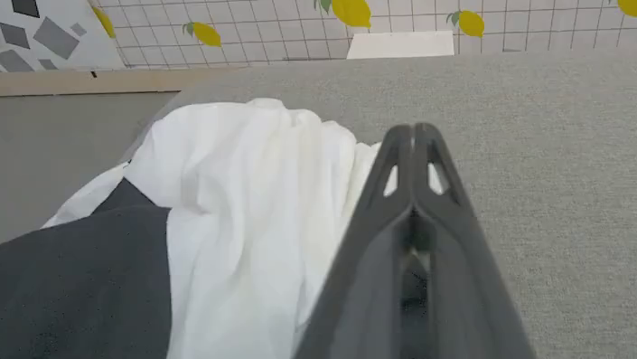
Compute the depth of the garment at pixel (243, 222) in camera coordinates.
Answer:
The range from the camera to the garment at pixel (243, 222) is 0.216 metres.
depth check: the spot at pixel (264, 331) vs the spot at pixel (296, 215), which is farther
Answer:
Looking at the spot at pixel (264, 331) and the spot at pixel (296, 215), the one further back is the spot at pixel (296, 215).
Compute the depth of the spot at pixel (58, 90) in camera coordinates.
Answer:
Looking through the camera, the spot at pixel (58, 90) is about 1.239 metres away.
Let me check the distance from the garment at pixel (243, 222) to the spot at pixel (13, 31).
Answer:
As the crow flies, the garment at pixel (243, 222) to the spot at pixel (13, 31) is 1.193 metres.
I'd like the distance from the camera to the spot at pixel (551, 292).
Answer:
The spot at pixel (551, 292) sits 0.221 metres from the camera.
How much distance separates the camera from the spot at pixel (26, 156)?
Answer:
From the viewpoint of this photo, the spot at pixel (26, 156) is 1.108 metres away.
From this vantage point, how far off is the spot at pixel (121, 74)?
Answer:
The spot at pixel (121, 74) is at a depth of 1.162 metres.
